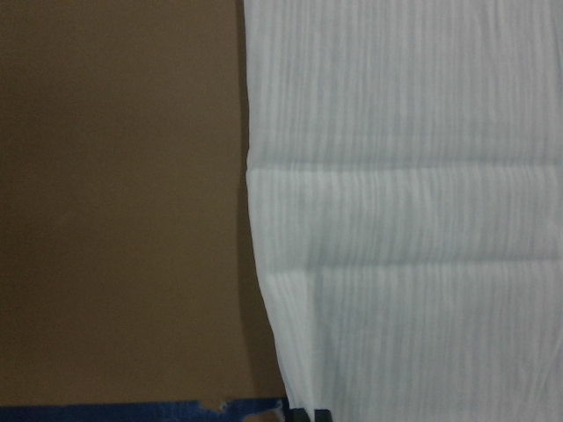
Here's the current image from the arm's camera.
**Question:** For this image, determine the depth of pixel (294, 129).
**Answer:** 16.9 centimetres

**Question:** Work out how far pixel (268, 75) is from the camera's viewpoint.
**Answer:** 17.0 centimetres

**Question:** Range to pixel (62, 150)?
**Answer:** 16.4 centimetres

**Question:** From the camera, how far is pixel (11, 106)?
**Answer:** 16.4 centimetres

